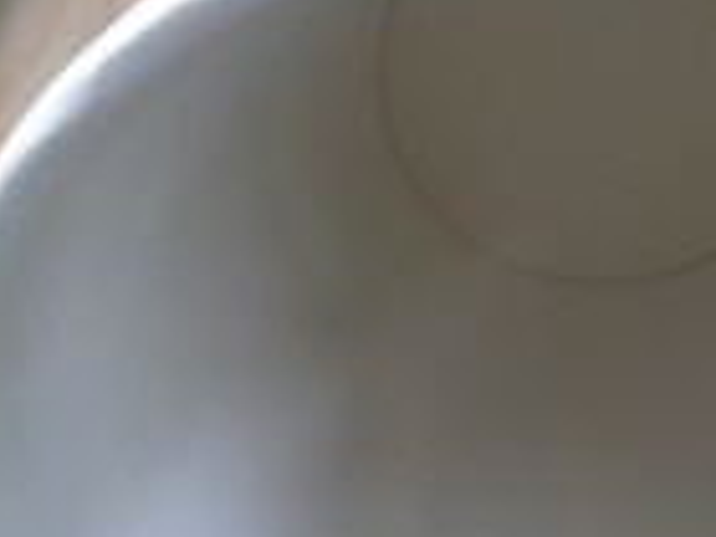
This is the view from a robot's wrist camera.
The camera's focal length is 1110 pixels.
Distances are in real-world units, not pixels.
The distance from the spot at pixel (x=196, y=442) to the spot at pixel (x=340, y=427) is 16 millimeters.
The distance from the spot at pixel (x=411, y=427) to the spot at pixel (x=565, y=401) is 16 millimeters.
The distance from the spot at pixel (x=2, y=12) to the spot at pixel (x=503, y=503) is 217 millimeters.
